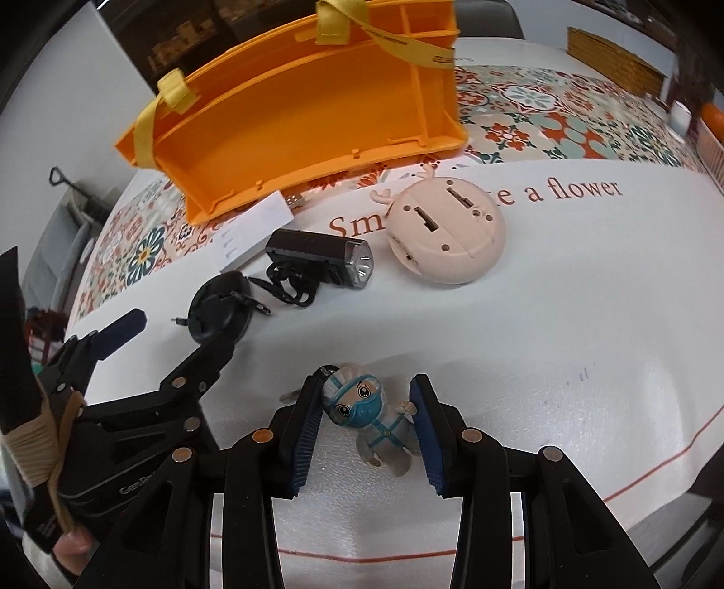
* **farther from viewpoint the point at 470,314 vs the point at 448,128:** The point at 448,128
* **the point at 262,223 z-depth:** 209 millimetres
* **greater camera distance (the point at 155,268, the point at 441,204):** The point at 155,268
* **range to the point at 514,238:** 169 millimetres
* **the point at 535,282 z-depth:** 154 millimetres
